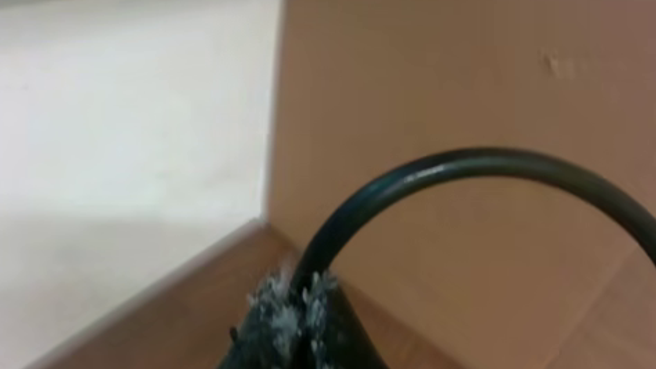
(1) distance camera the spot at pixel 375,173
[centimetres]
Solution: Approx. 54.6 cm.
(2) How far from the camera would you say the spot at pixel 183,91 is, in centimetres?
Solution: Approx. 46.8 cm.
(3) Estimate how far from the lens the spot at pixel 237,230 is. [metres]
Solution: Approx. 0.667 m.
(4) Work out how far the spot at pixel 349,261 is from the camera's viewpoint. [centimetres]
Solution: Approx. 63.7 cm.
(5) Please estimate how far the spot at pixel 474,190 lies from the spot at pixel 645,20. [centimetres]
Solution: Approx. 20.2 cm.
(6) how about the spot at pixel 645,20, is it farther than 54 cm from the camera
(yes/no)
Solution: No.
